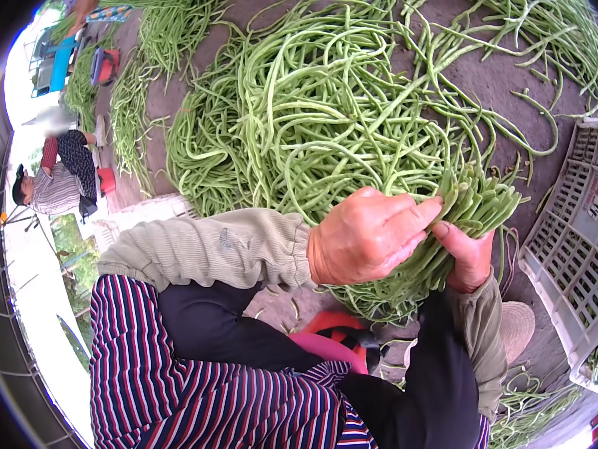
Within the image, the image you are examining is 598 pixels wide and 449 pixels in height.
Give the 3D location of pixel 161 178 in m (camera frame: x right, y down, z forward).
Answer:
(-0.562, -0.185, 0.799)

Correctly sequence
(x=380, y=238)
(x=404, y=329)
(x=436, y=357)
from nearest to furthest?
1. (x=380, y=238)
2. (x=436, y=357)
3. (x=404, y=329)

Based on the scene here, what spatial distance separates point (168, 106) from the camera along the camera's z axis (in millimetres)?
643

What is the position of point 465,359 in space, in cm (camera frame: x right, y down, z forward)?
(19.5, 16.3, 18.4)

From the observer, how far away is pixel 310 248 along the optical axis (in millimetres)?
201

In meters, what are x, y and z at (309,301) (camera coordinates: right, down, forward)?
(0.027, 0.223, 0.641)

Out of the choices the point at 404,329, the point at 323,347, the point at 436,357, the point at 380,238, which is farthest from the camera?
the point at 404,329

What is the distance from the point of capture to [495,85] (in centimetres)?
25.4

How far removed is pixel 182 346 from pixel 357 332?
1.420 feet

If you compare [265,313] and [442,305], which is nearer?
[442,305]

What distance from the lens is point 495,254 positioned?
0.356 m

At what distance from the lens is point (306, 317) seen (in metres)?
0.671

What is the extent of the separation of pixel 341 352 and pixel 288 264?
1.269 ft

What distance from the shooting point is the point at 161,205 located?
61.3 cm

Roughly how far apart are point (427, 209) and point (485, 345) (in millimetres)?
208

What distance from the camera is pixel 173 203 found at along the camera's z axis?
62.0cm

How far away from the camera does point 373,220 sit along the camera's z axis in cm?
16.3

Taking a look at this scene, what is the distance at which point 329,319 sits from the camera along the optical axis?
578 mm

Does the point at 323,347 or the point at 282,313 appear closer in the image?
the point at 323,347

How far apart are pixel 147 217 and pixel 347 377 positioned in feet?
1.995

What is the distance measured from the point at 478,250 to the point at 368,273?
11.6 centimetres

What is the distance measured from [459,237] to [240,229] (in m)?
0.206
